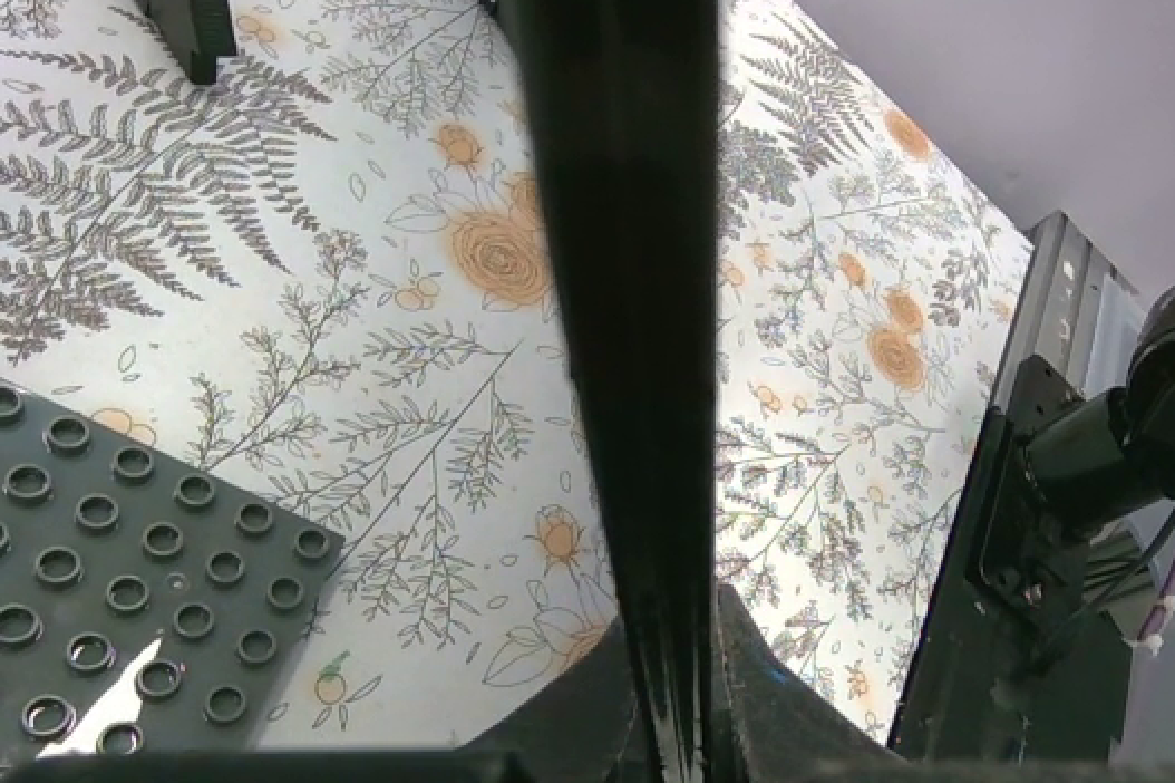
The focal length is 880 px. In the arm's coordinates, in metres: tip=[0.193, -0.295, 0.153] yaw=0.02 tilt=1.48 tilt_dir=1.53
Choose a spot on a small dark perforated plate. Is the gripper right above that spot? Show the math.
Small dark perforated plate: pixel (130, 547)
Where the gripper would land: (433, 781)
Offset right in the image ≈ -0.089 m
Offset up in the image ≈ 0.041 m
Image right, in the arm's axes = (cos(yaw), sin(yaw)) = (cos(0.02), sin(0.02)) = (1.000, 0.020)
Image up, in the arm's axes = (-sin(yaw), cos(yaw)) = (-0.020, 1.000)
Move = offset right × image right + offset up × image up = -0.089 × (1.000, 0.020) + 0.041 × (-0.020, 1.000) = (-0.090, 0.039) m
Goal = tip + move = (0.193, -0.295) + (-0.090, 0.039) = (0.103, -0.256) m
Distance to move = √((-0.090)² + 0.039²) = 0.098 m
Lined up (within 0.02 m)? 0.098 ≥ 0.02, so no
